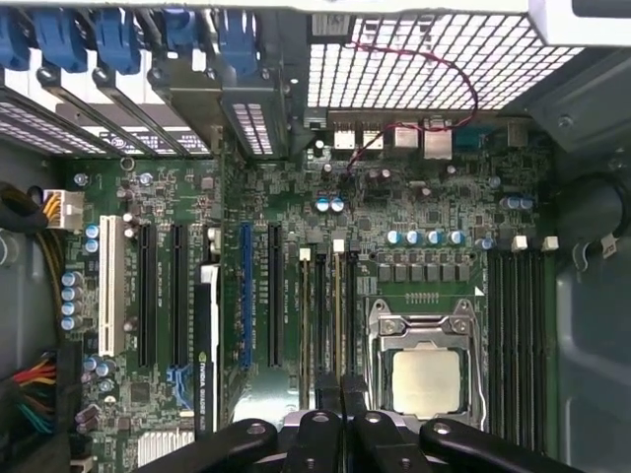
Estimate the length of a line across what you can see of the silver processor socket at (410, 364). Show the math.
Physical size ~ 7.2 cm
Edge pixels: (368, 364), (479, 364)
Size in pixels = 479 - 368 = 111 px
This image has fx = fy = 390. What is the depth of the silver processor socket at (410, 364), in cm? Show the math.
Distance from the camera = focal length * physical size / size in pixels = 390 * 7.2 / 111 = 25.3 cm
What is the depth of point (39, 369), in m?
0.214
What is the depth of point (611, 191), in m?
0.212
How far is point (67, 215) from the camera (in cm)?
23.0
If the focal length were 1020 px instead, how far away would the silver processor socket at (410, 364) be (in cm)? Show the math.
Distance from the camera = focal length * physical size / size in pixels = 1020 * 7.2 / 111 = 66.2 cm
